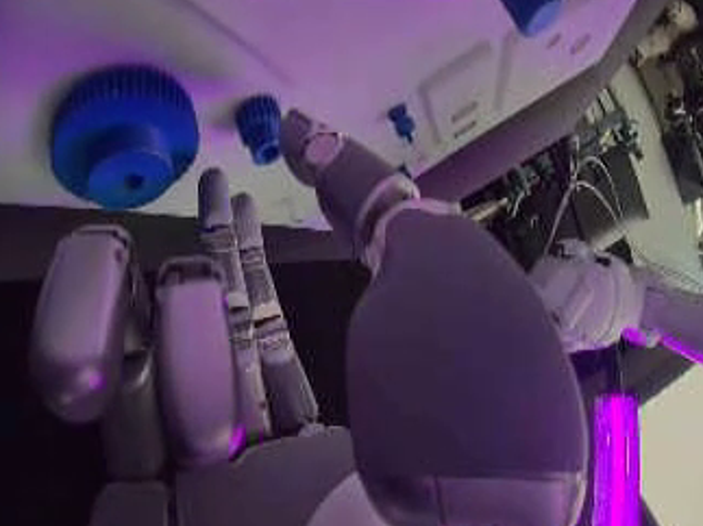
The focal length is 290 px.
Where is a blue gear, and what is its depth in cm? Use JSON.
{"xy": [127, 135], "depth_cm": 8.5}
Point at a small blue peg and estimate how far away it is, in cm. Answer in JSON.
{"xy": [255, 127], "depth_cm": 12.3}
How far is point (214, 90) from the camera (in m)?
0.109
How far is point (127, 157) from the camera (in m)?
0.087
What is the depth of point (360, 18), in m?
0.105
